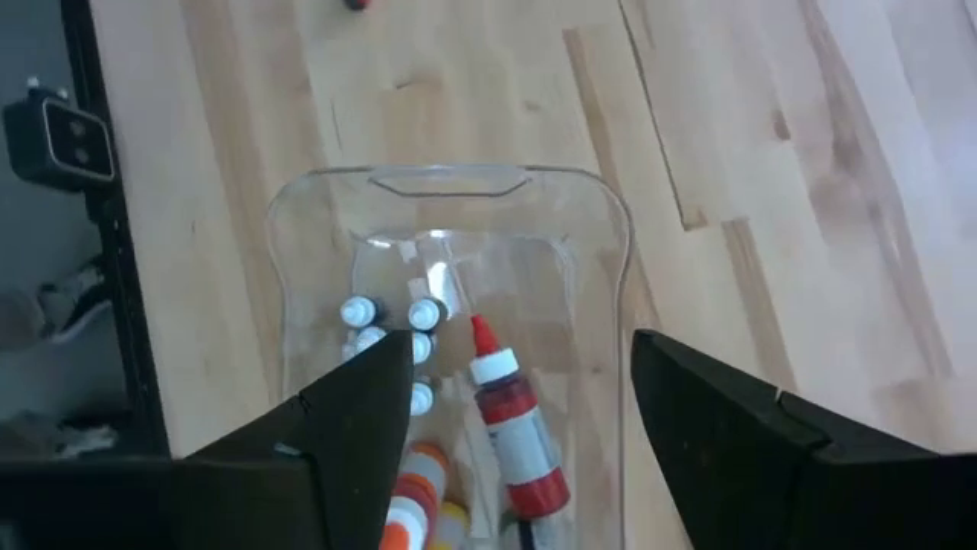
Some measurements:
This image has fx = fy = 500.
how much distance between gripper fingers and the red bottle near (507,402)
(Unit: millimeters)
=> About 184 millimeters from the red bottle near (507,402).
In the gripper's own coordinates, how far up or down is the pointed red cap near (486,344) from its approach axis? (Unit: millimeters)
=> Move the gripper 89 millimeters down.
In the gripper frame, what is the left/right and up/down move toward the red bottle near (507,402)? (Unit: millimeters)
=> You'd move 1 millimeter right and 114 millimeters down.
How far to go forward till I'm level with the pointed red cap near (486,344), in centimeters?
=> 16.8 centimeters along the approach axis.
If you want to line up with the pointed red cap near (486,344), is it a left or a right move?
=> Easy: left.
